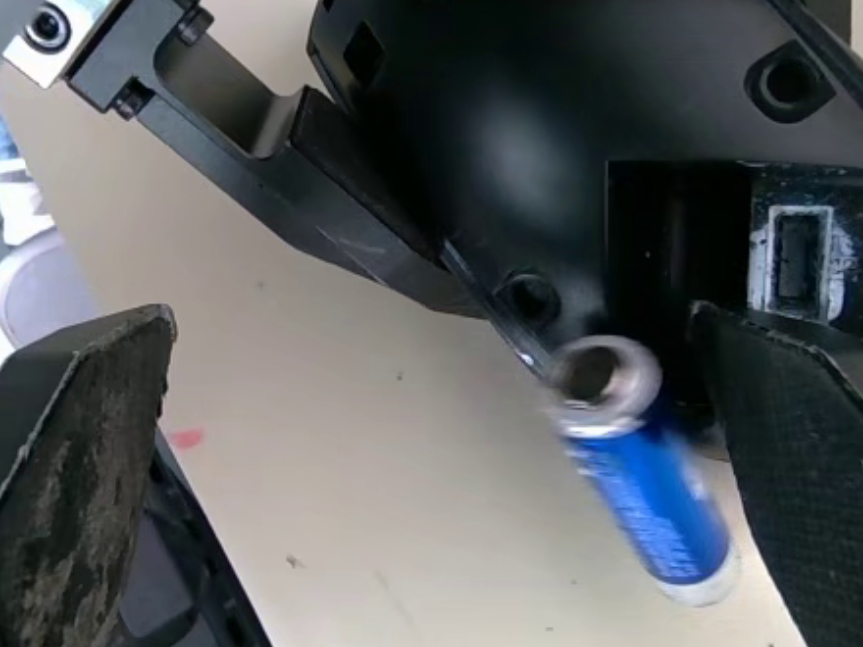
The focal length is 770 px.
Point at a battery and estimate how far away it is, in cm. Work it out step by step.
Position in the image: (654, 493)
Endpoints: (581, 338), (695, 605)
Span in pixels = √((695 - 581)² + (605 - 338)²) = 290 px
True span ≈ 3.9 cm
Depth = focal length · true span / span in pixels = 770 · 3.9 / 290 = 10.4 cm
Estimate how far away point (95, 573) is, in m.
0.07
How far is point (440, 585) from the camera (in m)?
0.14
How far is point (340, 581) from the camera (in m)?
0.15
